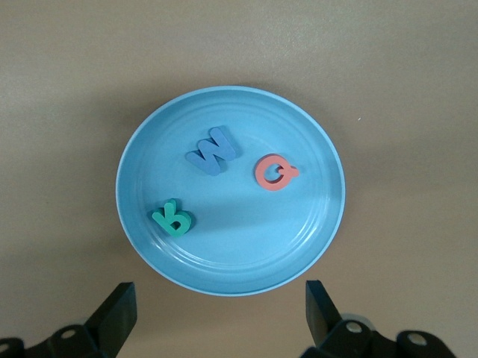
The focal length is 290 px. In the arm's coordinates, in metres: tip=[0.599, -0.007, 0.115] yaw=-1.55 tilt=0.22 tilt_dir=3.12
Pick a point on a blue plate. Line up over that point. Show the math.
Blue plate: at (252, 238)
Going straight down, the gripper lands at: (228, 203)
Offset right in the picture ≈ 0.022 m
Offset up in the picture ≈ -0.037 m
Picture right, in the arm's axes = (cos(yaw), sin(yaw)) = (cos(-1.55), sin(-1.55)) = (0.021, -1.000)
Picture up, in the arm's axes = (-sin(yaw), cos(yaw)) = (1.000, 0.021)
Move = offset right × picture right + offset up × picture up = 0.022 × (0.021, -1.000) + (-0.037) × (1.000, 0.021) = (-0.037, -0.023) m
Goal = tip + move = (0.599, -0.007) + (-0.037, -0.023) = (0.562, -0.030) m
Length of the move = √((-0.037)² + (-0.023)²) = 0.044 m
Already lined up (within 0.02 m)? 0.044 ≥ 0.02, so no
